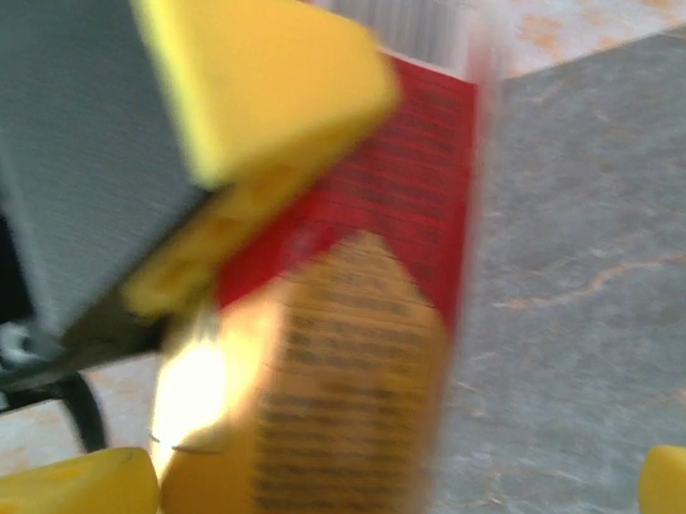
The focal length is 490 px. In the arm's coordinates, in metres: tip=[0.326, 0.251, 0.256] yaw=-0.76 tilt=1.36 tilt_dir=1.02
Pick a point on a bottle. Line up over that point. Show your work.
Bottle: at (351, 365)
Spot straight below the gripper: (395, 469)
Offset right in the picture ~ 0.005 m (as if seen from straight overhead; perspective puts the point's pixel left of the landing spot)
Offset up in the picture ~ 0.013 m
Picture right, in the arm's axes = (cos(yaw), sin(yaw)) = (cos(-0.76), sin(-0.76)) = (0.725, -0.689)
Picture up, in the arm's axes = (-sin(yaw), cos(yaw)) = (0.689, 0.725)
Move = offset right * picture right + offset up * picture up = 0.005 * (0.725, -0.689) + 0.013 * (0.689, 0.725) = (0.013, 0.006) m
Goal = tip + move = (0.326, 0.251) + (0.013, 0.006) = (0.339, 0.257) m
Length of the move = sqrt(0.013**2 + 0.006**2) = 0.014 m
Lined up already (within 0.02 m)? 0.014 < 0.02, so yes
